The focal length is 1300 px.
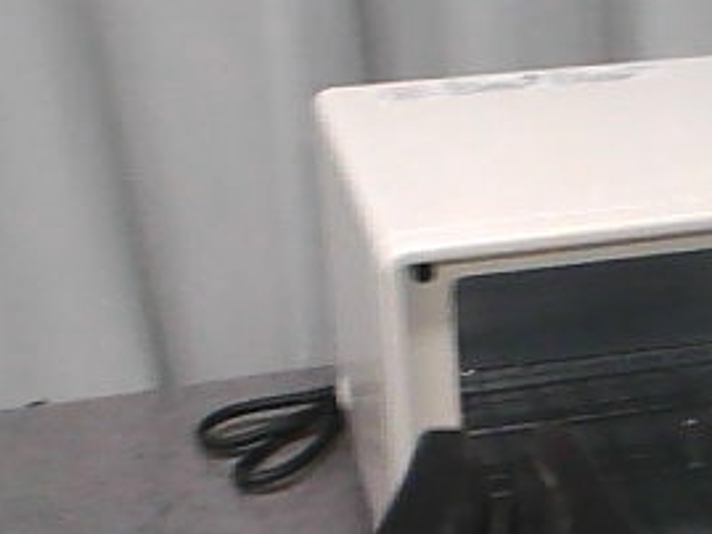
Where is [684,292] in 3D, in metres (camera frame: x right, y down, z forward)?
(0.174, 0.014, 0.684)

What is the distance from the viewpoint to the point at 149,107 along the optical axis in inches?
29.15

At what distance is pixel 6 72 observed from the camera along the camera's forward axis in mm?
708

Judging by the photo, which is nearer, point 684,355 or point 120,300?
point 684,355

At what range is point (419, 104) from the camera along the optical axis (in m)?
0.603

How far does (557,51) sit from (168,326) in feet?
0.929

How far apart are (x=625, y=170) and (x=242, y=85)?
0.969 ft

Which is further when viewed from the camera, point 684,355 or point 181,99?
point 181,99

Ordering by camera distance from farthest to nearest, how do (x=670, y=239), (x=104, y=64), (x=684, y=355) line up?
1. (x=104, y=64)
2. (x=684, y=355)
3. (x=670, y=239)

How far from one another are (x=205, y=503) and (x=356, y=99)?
0.220 meters

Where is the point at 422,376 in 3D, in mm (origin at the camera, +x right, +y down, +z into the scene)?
(24, 39, 475)

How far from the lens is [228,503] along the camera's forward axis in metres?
0.681

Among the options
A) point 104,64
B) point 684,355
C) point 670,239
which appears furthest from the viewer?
point 104,64

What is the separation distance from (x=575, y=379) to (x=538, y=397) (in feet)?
0.081

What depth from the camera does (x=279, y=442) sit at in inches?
28.05

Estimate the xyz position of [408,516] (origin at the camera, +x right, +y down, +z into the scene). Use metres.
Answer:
(0.004, 0.018, 0.095)

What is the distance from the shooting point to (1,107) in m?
0.714

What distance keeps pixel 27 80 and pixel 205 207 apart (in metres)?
0.121

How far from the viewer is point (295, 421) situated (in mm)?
723

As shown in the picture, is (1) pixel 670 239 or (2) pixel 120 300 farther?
(2) pixel 120 300

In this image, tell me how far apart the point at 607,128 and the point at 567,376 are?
6.42 inches

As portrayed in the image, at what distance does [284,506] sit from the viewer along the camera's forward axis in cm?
67.4

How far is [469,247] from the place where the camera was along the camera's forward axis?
45.3cm
